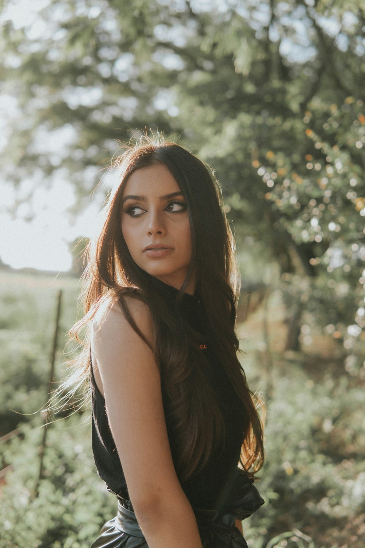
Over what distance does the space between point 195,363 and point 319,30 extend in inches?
246

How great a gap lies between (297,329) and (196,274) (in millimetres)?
9908

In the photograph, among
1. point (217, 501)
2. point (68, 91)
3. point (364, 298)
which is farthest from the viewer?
point (68, 91)

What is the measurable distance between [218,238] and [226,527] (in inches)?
33.9

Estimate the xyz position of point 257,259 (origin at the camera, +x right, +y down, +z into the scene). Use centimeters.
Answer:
(167, -31, 1037)

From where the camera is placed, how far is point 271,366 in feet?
25.2

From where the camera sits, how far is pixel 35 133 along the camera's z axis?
1002cm

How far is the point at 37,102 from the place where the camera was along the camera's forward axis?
9.40 meters

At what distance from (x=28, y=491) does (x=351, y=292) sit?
178 inches

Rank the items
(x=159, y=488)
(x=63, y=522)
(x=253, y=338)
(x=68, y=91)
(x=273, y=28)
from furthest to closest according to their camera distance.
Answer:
(x=253, y=338) → (x=68, y=91) → (x=273, y=28) → (x=63, y=522) → (x=159, y=488)

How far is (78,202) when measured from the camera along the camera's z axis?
35.8 feet

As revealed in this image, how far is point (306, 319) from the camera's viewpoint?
33.0ft

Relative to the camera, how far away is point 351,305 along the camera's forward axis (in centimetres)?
705

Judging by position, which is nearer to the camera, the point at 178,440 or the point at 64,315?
the point at 178,440

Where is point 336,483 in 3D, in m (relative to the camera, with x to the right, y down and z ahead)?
(1.45, 1.96, 4.40)

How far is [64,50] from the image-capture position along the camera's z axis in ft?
13.6

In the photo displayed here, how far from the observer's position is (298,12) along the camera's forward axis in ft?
20.5

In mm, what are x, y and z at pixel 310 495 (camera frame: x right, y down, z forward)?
(1173, 2036, 4305)

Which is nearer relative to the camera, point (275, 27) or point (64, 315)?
point (275, 27)

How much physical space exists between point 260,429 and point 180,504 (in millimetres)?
518

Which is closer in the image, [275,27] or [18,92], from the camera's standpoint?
[275,27]

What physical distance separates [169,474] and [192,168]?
2.81 feet

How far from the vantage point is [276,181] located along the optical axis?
518 cm
